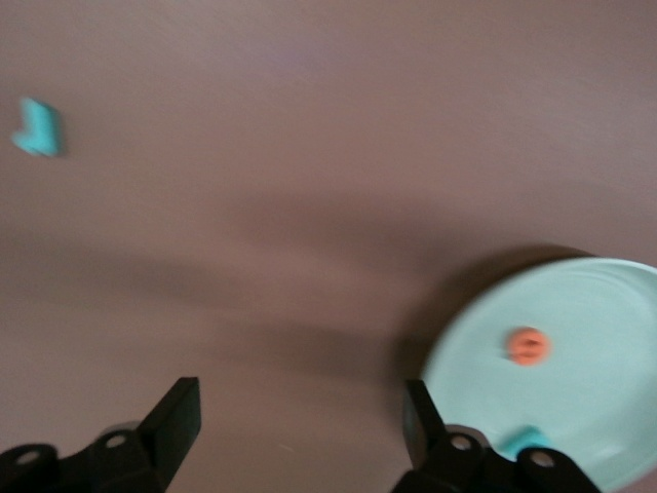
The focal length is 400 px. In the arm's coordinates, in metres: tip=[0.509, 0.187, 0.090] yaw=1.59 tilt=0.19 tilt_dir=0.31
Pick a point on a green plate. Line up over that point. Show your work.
Green plate: pixel (595, 308)
Spot straight below the gripper: (304, 297)
Offset right in the picture ~ 0.194 m
Offset up in the picture ~ -0.013 m
Picture right, in the arm's axes = (cos(yaw), sin(yaw)) = (cos(1.59), sin(1.59)) = (-0.019, 1.000)
Picture up, in the arm's axes = (-sin(yaw), cos(yaw)) = (-1.000, -0.019)
Move = offset right * picture right + offset up * picture up = 0.194 * (-0.019, 1.000) + (-0.013) * (-1.000, -0.019) = (0.009, 0.194) m
Goal = tip + move = (0.509, 0.187) + (0.009, 0.194) = (0.518, 0.381) m
Length of the move = sqrt(0.009**2 + 0.194**2) = 0.194 m
Already lined up (within 0.02 m)? 0.194 >= 0.02, so no
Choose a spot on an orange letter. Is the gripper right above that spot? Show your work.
Orange letter: pixel (528, 346)
Spot straight below the gripper: (304, 297)
Offset right in the picture ~ 0.149 m
Offset up in the picture ~ -0.038 m
Picture right, in the arm's axes = (cos(yaw), sin(yaw)) = (cos(1.59), sin(1.59)) = (-0.019, 1.000)
Picture up, in the arm's axes = (-sin(yaw), cos(yaw)) = (-1.000, -0.019)
Move = offset right * picture right + offset up * picture up = 0.149 * (-0.019, 1.000) + (-0.038) * (-1.000, -0.019) = (0.035, 0.150) m
Goal = tip + move = (0.509, 0.187) + (0.035, 0.150) = (0.544, 0.337) m
Length of the move = sqrt(0.035**2 + 0.150**2) = 0.154 m
Lined up (within 0.02 m)? 0.154 >= 0.02, so no
